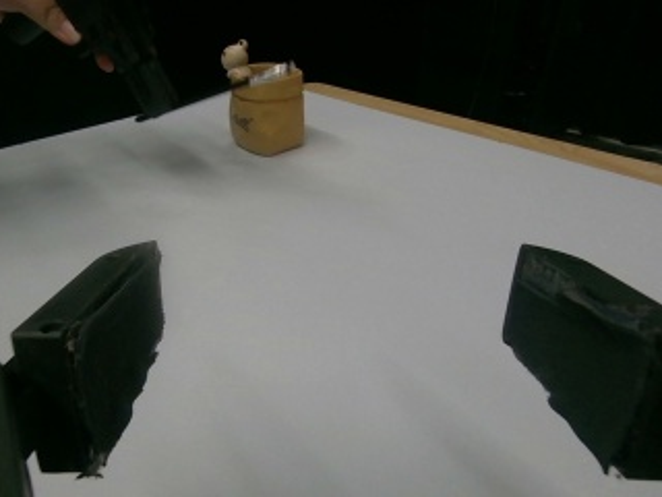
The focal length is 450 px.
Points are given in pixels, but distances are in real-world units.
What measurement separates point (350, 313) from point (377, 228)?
9.8 cm

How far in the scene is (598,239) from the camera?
332 mm

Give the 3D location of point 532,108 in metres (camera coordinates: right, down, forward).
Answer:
(0.688, -0.480, 1.609)

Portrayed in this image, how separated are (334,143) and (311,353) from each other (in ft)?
0.98

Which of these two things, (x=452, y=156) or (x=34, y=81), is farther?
(x=34, y=81)

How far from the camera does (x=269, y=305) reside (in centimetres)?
27.4

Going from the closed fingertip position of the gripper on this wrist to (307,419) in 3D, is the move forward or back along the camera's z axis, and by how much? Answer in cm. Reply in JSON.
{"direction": "forward", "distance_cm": 9.5}

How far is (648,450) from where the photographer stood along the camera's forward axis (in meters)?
0.07

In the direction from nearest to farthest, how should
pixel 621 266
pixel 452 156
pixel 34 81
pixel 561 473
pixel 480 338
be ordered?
pixel 561 473 < pixel 480 338 < pixel 621 266 < pixel 452 156 < pixel 34 81

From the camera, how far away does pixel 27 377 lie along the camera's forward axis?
0.203 ft

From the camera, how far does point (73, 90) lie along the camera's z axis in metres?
1.04

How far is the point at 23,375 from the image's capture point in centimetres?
6.2

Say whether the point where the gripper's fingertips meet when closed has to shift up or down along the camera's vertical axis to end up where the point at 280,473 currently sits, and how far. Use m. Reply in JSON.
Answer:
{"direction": "down", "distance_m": 0.086}

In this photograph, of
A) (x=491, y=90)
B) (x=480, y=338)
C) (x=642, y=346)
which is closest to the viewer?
(x=642, y=346)

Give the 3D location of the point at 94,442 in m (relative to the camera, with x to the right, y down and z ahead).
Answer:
(-0.037, 0.030, 0.066)

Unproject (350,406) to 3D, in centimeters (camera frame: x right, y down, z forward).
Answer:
(0.9, 7.5, 21.4)

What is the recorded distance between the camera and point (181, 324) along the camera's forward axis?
259 mm

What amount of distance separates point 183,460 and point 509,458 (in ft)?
0.46

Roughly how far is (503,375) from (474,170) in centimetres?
24.5

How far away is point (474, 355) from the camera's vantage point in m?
0.24

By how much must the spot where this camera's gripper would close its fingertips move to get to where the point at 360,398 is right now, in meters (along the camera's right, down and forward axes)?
(0.016, 0.064, 0.106)

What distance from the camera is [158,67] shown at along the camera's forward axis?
345 millimetres

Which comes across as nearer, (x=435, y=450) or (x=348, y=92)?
(x=435, y=450)

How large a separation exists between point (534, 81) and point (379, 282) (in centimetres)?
153.4

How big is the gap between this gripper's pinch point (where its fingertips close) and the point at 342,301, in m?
0.17

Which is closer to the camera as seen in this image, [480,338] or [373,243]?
[480,338]

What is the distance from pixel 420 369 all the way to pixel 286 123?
0.990 feet
